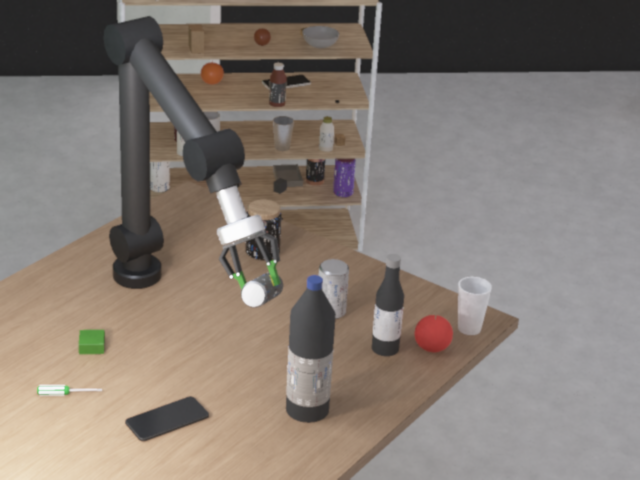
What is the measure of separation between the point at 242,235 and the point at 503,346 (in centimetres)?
179.9

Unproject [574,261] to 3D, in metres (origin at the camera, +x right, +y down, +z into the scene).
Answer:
(0.898, 0.076, 4.720)

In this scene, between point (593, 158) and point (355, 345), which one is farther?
point (593, 158)

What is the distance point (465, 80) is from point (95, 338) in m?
3.522

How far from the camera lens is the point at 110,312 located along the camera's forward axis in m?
2.960

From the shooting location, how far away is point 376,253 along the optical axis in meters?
4.698

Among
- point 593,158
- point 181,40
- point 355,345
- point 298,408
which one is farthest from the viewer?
point 593,158

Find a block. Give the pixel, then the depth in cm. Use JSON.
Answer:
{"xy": [91, 342], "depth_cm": 281.3}

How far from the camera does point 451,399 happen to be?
399.7 centimetres

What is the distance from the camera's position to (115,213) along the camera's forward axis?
484.4 centimetres

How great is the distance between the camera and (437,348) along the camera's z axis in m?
2.860

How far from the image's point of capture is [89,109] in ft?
18.285

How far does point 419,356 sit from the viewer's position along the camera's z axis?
2.877m

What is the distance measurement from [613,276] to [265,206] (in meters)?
1.899

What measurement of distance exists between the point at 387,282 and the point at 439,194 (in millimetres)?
2336

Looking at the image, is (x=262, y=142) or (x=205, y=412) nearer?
(x=205, y=412)

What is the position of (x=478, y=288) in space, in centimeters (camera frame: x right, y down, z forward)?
(35.0, 10.7, 295.7)

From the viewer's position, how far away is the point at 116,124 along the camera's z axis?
5466 millimetres
